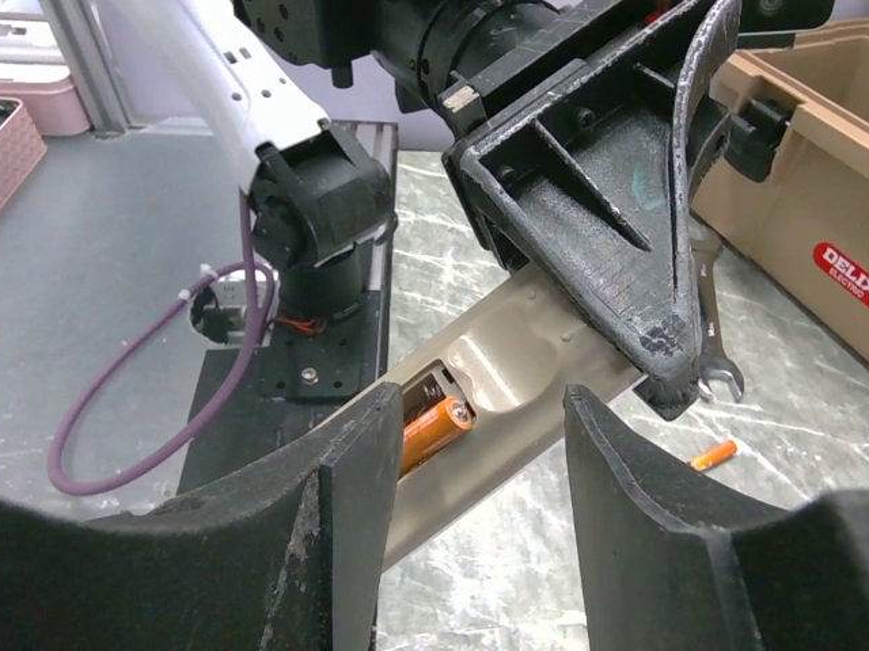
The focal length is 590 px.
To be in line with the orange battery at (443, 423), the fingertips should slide 1.0cm left.
